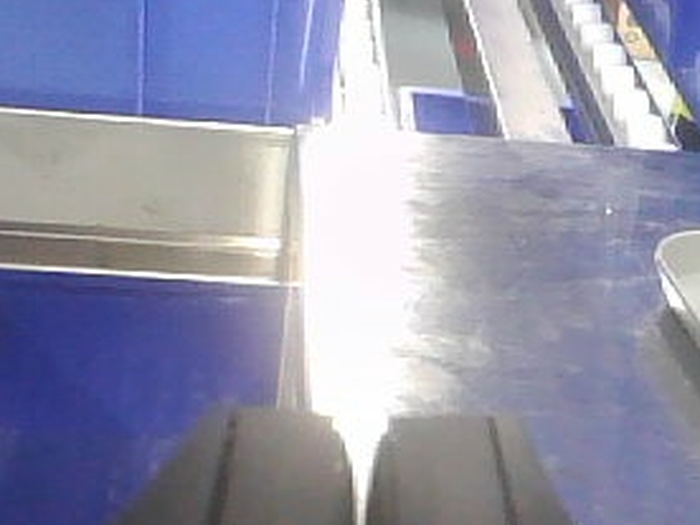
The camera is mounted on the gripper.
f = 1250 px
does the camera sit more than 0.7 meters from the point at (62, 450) yes
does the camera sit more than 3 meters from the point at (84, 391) no
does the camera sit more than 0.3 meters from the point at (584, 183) yes
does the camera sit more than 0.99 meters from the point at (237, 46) no
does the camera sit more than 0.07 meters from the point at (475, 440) yes
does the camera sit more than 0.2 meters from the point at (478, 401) yes
